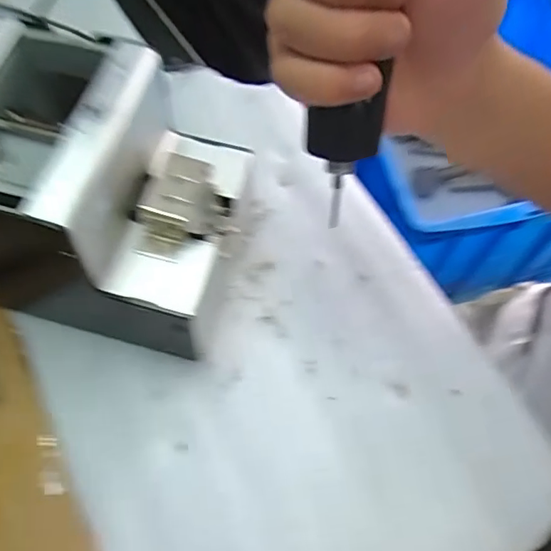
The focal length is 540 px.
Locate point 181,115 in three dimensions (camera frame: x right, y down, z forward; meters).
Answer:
(-0.079, -0.132, 0.449)

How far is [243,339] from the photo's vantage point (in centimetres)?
36.6

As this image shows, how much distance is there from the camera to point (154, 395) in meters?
0.34

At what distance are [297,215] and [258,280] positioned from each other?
0.219 ft

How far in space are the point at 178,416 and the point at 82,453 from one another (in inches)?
2.47

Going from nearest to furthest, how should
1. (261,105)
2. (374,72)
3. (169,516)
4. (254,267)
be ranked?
(374,72) < (169,516) < (254,267) < (261,105)

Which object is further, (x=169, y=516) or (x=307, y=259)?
(x=307, y=259)

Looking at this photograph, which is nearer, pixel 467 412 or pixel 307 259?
pixel 467 412

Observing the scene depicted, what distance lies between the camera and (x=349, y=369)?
36.2 cm

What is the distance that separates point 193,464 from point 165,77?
32.1cm

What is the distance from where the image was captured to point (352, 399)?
0.35 m

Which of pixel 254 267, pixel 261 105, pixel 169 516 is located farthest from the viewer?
pixel 261 105

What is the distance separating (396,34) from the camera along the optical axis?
20.6 cm

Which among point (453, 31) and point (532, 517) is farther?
point (532, 517)

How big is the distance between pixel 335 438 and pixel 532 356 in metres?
0.20

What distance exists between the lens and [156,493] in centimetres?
31.2

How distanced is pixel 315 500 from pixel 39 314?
0.23 meters

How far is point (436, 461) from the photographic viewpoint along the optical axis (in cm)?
32.8

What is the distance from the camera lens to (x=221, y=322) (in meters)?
0.37

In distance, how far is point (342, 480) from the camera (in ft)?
1.06

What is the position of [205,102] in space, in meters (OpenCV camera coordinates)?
(-0.060, -0.146, 0.459)

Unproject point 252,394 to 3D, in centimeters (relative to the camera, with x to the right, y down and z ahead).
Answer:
(-1.6, 7.8, 34.9)

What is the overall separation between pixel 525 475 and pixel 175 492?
0.21m
